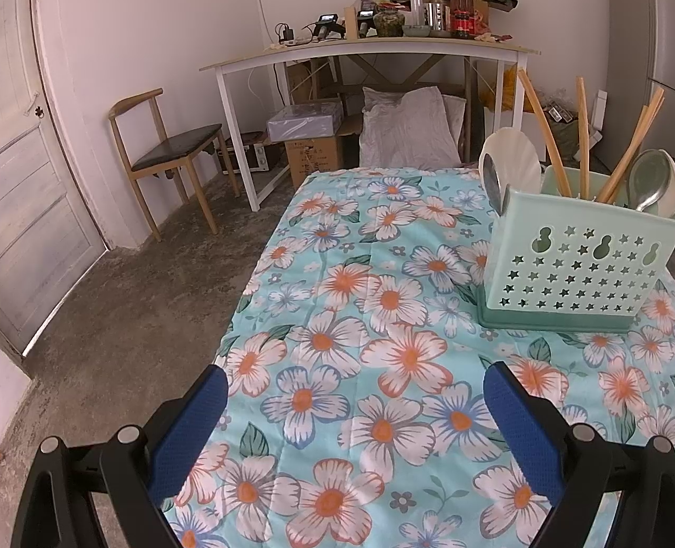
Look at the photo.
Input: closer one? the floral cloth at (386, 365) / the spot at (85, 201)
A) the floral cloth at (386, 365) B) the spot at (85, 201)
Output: A) the floral cloth at (386, 365)
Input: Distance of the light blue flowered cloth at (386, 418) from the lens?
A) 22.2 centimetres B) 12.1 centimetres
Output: A) 22.2 centimetres
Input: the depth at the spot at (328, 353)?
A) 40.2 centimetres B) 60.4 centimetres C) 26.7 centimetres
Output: C) 26.7 centimetres
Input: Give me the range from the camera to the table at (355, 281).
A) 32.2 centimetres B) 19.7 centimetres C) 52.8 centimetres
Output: A) 32.2 centimetres
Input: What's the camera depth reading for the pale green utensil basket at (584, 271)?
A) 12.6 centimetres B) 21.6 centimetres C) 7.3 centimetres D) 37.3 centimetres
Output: B) 21.6 centimetres
